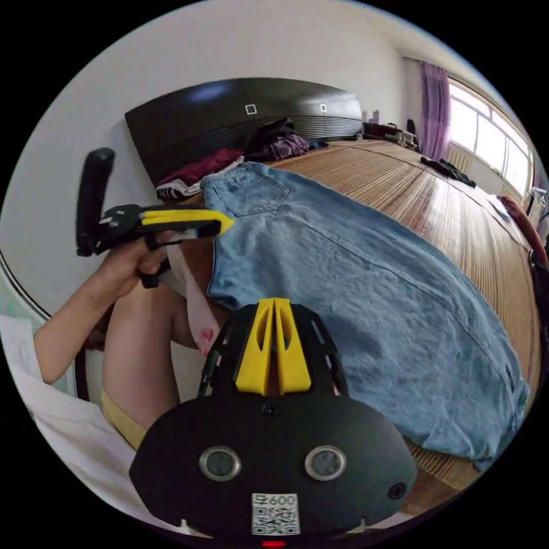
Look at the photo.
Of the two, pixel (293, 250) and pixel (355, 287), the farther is pixel (293, 250).
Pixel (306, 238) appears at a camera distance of 0.28 metres.
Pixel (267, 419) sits 0.04 metres from the camera.
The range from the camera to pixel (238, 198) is 0.42 metres.
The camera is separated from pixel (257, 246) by 0.29 metres.
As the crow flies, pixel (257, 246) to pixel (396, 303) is 0.24 metres.
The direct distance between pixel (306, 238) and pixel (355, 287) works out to 0.13 metres.
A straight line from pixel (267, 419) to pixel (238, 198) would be 0.48 metres long.
